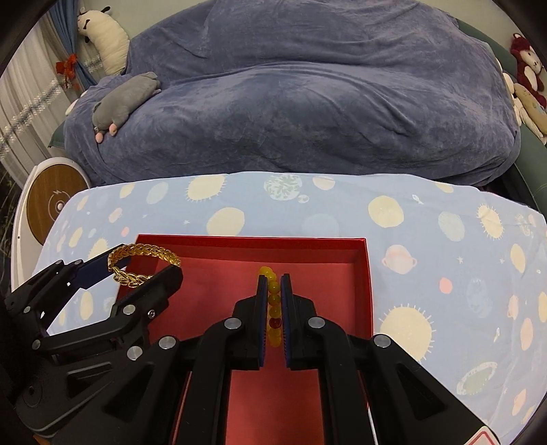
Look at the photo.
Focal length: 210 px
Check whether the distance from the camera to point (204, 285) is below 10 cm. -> Nope
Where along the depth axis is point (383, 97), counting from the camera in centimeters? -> ~51.6 cm
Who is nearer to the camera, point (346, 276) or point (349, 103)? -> Point (346, 276)
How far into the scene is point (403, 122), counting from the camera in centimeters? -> ~51.7 cm
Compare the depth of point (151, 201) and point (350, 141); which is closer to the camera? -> Point (151, 201)
